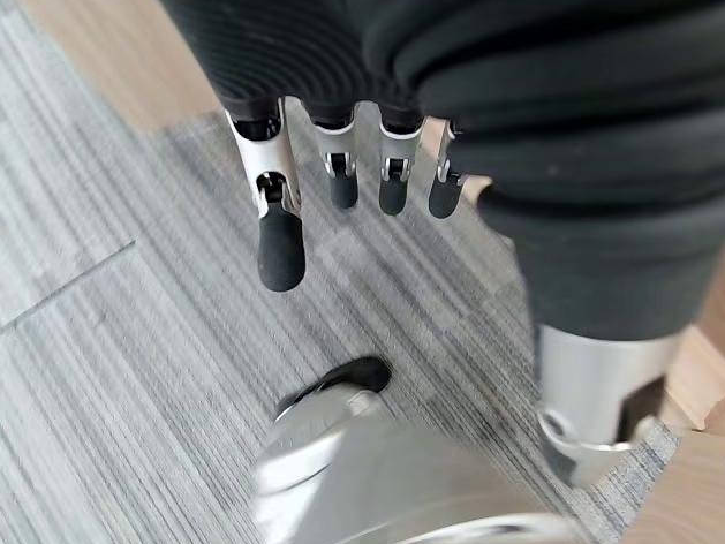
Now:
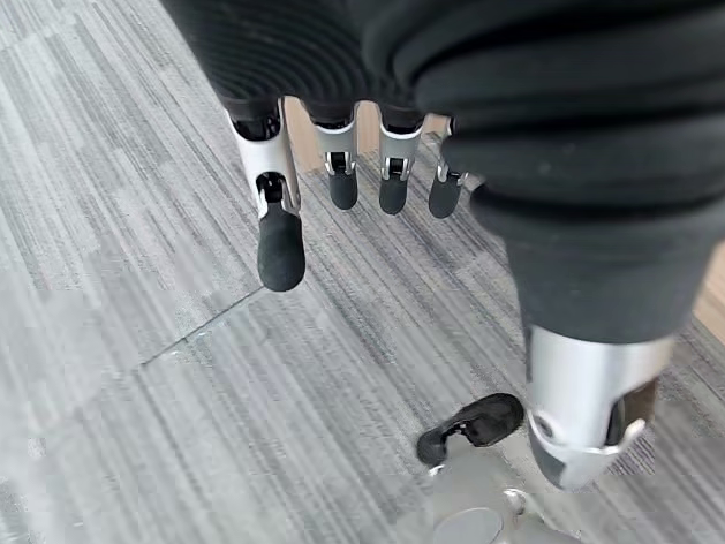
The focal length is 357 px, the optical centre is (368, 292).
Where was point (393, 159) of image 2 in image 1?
on the gripper
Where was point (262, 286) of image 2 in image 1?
[98, 264]
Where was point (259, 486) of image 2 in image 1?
[88, 476]
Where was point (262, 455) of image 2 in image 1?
[91, 445]
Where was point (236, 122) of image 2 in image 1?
on the gripper
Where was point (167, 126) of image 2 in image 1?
[5, 83]
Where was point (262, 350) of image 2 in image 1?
[95, 334]
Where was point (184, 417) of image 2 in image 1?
[12, 406]
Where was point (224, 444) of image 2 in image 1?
[52, 433]
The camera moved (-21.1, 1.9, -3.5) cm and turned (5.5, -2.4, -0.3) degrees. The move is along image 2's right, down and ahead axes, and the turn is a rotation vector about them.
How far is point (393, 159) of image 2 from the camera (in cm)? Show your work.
Match in image 1: it moves with the camera, so can't triangulate
Depth ≈ 16.4 cm
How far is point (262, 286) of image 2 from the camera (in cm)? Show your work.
Match in image 1: (98, 264)
Lens distortion: small
Corrected for the turn = (98, 264) rotated by (-5.5, 2.4, 0.3) degrees = (122, 297)
Disparity in x = 122 - 262 = -140 px
Pixels from centre = 122 - 368 = -246 px
Depth = (focal length · move right - pixels from centre · move ahead) / disparity = (357 · (-21.1) - (-246) · (-3.5)) / (-140) = (-7532.7 - 861) / (-140) = -8393.7 / (-140) = 60.0 cm
